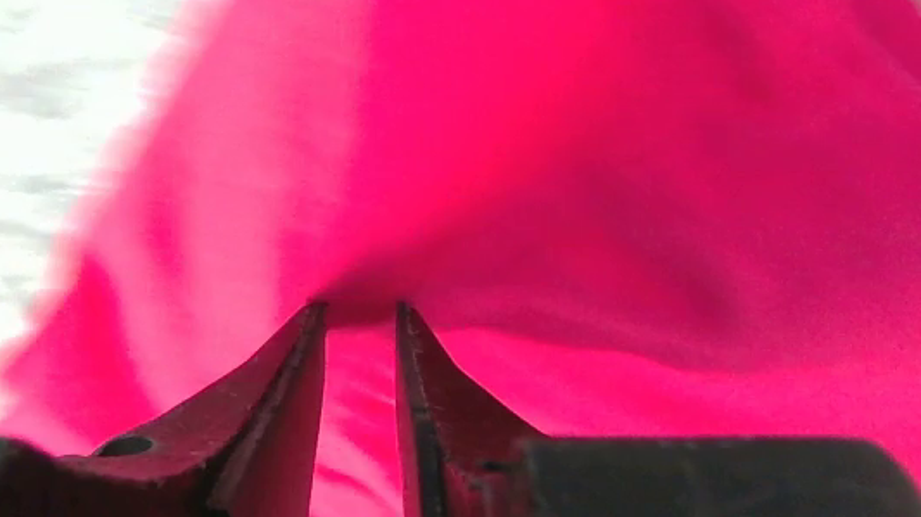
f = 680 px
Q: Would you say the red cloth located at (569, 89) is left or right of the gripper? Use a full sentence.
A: The red cloth located at (569, 89) is positioned to the gripper's right.
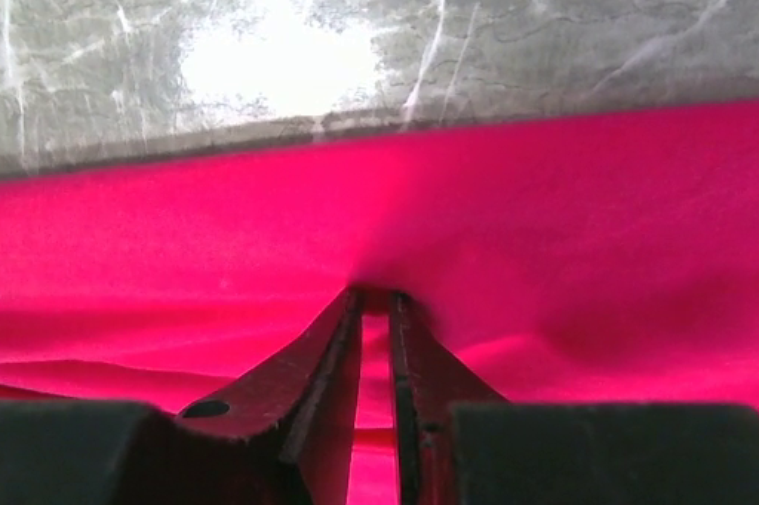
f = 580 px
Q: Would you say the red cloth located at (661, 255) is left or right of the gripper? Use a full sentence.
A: The red cloth located at (661, 255) is positioned to the gripper's right.
